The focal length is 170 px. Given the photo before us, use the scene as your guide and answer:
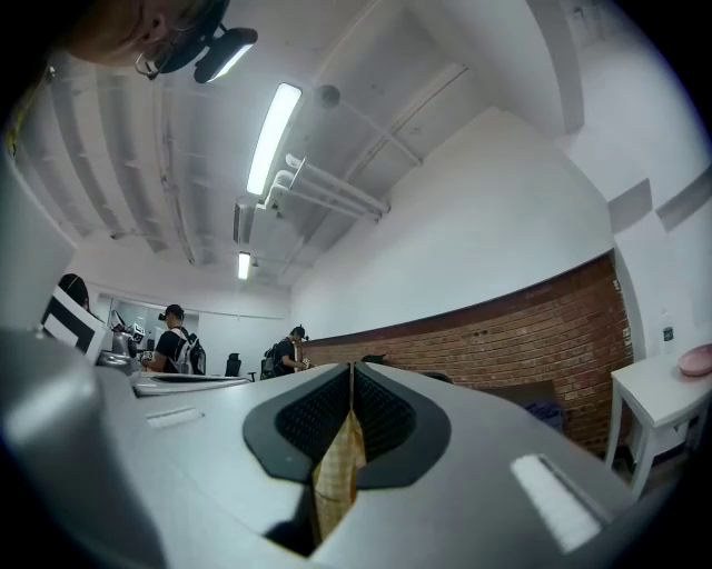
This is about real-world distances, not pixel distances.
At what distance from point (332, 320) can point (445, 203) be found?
90.07 inches

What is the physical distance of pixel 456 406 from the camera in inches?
2.44

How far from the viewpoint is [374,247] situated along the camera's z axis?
2120 mm

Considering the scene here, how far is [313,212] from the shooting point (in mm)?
2486

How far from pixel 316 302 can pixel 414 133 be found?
3.097m

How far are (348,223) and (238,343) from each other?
12.907 ft

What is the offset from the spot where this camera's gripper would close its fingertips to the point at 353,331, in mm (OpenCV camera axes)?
(-21, 642, 2125)

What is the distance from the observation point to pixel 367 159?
1660 mm

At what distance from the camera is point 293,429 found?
6.1 cm

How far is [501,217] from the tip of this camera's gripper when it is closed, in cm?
149.9

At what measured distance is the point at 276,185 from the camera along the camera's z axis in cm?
143.1

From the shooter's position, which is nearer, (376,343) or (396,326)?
(396,326)

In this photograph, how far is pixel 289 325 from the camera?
14.724ft

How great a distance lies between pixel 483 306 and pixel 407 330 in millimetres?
790

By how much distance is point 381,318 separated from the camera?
1.867 meters

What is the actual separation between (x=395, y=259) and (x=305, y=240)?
1829 mm

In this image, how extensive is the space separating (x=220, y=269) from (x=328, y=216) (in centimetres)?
367.3

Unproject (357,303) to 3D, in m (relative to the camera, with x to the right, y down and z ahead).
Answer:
(0.032, 0.313, 2.242)

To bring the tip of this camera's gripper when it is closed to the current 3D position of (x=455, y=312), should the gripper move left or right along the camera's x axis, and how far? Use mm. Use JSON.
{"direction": "right", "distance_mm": 874}

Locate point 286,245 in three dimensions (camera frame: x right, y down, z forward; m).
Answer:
(-1.356, -0.705, 3.144)

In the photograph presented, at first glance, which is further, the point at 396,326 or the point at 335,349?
the point at 335,349

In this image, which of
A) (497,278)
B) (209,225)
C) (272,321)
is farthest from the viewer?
(272,321)

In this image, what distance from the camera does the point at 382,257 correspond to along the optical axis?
1.982 m

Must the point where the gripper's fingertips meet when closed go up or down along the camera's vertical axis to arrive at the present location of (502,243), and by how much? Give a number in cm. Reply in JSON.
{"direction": "up", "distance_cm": 31.9}

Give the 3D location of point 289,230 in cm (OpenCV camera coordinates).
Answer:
(-87.2, -66.9, 211.0)

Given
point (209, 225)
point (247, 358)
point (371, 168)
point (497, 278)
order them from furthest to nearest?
1. point (247, 358)
2. point (209, 225)
3. point (371, 168)
4. point (497, 278)

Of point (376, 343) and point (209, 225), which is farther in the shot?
point (209, 225)
